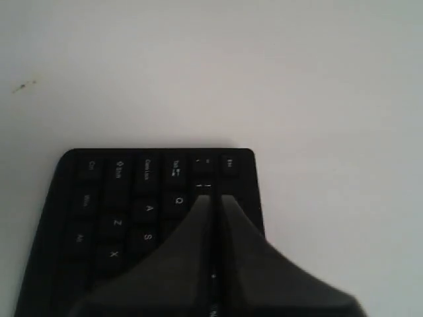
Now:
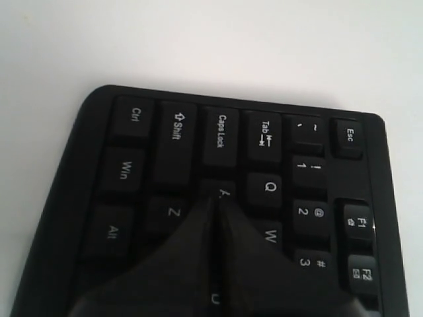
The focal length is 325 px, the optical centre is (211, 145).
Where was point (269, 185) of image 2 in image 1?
[178, 200]
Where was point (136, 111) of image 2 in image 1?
[92, 163]
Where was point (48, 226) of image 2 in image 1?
[39, 240]
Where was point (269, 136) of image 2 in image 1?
[178, 169]
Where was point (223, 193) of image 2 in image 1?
[148, 208]
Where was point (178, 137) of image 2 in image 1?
[119, 176]
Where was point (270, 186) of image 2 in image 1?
[179, 200]
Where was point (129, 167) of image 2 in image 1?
[88, 198]
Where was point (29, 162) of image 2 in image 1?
[24, 204]
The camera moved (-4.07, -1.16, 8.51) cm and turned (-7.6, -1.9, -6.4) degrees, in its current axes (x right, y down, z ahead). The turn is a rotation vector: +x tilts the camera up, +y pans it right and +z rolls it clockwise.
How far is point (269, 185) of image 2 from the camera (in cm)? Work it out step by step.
Same point in image 1: (178, 200)
Lens distortion: small
Without the rotation = (178, 200) rotated by (7.6, 1.9, 6.4) degrees = (186, 153)
Parallax in x = 186 - 269 = -83 px
Pixels from centre = 186 - 211 = -25 px
Depth = (focal length × move right - pixels from centre × move ahead) / parallax = (325 × (-4.07) - (-25) × 8.51) / (-83) = (-1322.75 - (-212.75)) / (-83) = -1110 / (-83) = 13.4 cm
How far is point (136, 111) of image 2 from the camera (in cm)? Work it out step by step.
Same point in image 1: (92, 163)
Lens distortion: small
Without the rotation = (92, 163) rotated by (7.6, 1.9, 6.4) degrees = (105, 107)
Parallax in x = 105 - 136 = -31 px
Pixels from centre = 105 - 211 = -106 px
Depth = (focal length × move right - pixels from centre × move ahead) / parallax = (325 × (-4.07) - (-106) × 8.51) / (-31) = (-1322.75 - (-902.06)) / (-31) = -420.69 / (-31) = 13.6 cm
